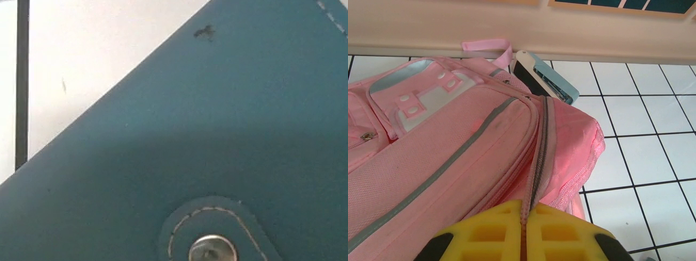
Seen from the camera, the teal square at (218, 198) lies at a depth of 7.8cm.
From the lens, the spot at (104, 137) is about 8.5cm away.
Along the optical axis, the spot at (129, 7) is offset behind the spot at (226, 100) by 3.8cm.
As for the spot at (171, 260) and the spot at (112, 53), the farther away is the spot at (112, 53).
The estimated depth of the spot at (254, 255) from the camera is 7.6cm.
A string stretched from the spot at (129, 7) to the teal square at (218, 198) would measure 6.4cm.
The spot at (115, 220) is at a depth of 8.4cm.
